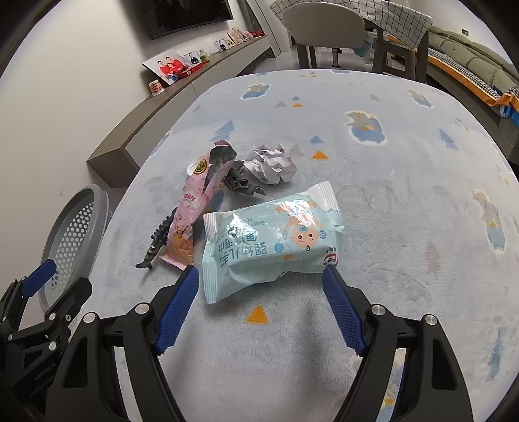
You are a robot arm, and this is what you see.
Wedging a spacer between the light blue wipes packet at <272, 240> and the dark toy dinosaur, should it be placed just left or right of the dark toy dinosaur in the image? right
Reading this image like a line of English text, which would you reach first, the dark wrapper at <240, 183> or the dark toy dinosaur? the dark toy dinosaur
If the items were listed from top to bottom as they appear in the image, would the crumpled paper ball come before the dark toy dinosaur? yes
